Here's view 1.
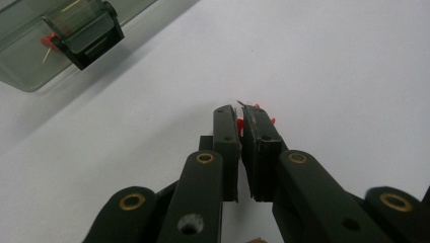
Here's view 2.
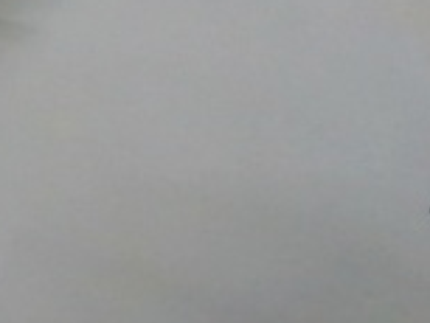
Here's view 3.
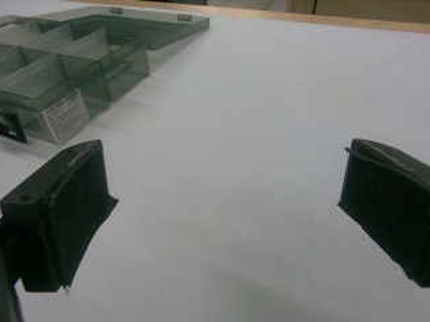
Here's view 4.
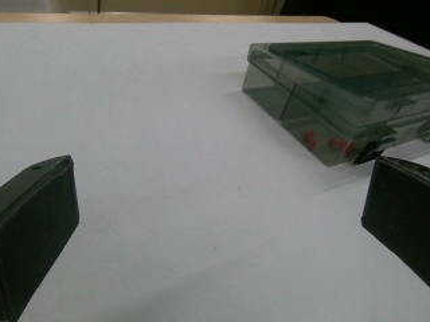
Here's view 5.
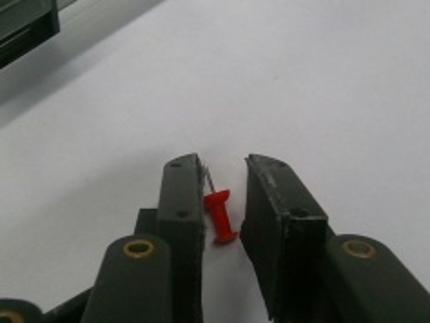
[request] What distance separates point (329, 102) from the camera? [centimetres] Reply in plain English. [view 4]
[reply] Around 22.7 cm.
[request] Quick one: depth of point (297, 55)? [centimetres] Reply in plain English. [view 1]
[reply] Roughly 13.0 cm.
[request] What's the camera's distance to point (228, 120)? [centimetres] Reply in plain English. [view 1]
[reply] Estimated at 8.9 cm.
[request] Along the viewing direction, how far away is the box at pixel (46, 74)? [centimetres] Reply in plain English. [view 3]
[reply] The camera is 23.7 cm from the box at pixel (46, 74).
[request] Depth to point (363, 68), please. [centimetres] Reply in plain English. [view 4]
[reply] Looks like 34.6 cm.
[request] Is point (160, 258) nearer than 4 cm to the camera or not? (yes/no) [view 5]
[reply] no
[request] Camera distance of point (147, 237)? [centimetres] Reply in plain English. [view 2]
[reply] I'd estimate 18.0 cm.
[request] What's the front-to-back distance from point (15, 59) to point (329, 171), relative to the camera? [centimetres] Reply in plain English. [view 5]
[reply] 2.6 cm more distance.
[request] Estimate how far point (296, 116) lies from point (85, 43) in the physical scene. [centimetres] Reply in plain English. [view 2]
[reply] Estimated: 9.2 cm.
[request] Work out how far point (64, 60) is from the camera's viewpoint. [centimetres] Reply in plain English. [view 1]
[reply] Estimated at 10.0 cm.
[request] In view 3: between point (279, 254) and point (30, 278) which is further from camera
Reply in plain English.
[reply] Point (279, 254) is the farther one.
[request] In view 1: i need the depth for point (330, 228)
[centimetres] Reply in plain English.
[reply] It's 4.6 cm away.
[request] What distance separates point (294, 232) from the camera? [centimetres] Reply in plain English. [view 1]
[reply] That's 6.4 cm.
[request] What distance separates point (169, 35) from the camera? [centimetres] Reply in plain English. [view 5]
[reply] 12.8 cm, roughly.
